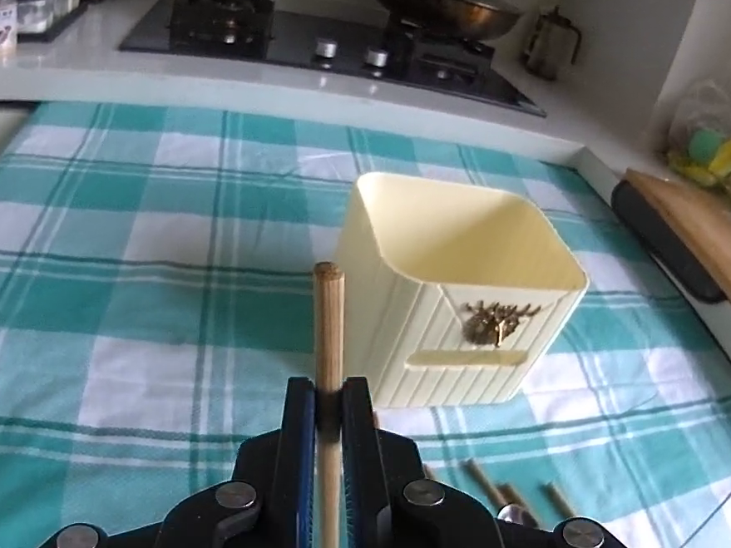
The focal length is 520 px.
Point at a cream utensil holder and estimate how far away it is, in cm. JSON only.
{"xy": [461, 294], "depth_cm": 30.1}
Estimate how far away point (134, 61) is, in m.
0.67
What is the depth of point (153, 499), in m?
0.27
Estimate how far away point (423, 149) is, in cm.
73.1
